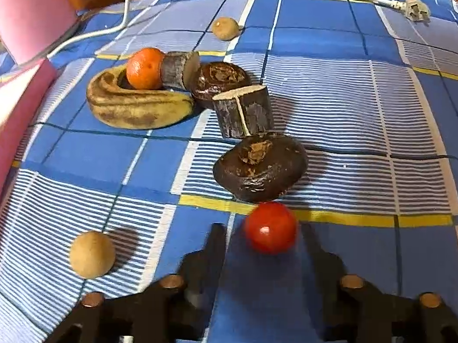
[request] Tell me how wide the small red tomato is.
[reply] Approx. 2.4 centimeters
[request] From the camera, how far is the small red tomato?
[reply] Approx. 11.7 centimeters
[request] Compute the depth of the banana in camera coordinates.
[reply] Approx. 17.2 centimeters
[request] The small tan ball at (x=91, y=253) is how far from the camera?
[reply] Approx. 11.2 centimeters
